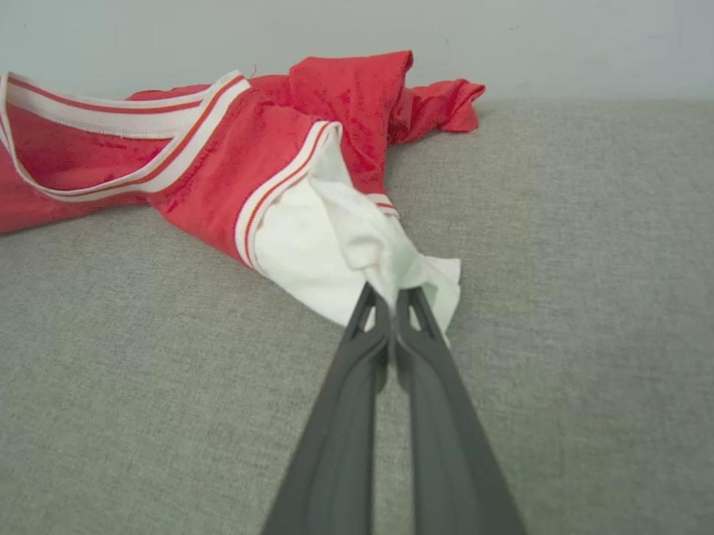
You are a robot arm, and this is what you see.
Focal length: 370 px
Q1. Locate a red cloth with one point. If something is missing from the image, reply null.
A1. <225, 148>

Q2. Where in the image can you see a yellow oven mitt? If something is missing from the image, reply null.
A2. null

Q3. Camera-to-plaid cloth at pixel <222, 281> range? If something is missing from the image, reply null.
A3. null

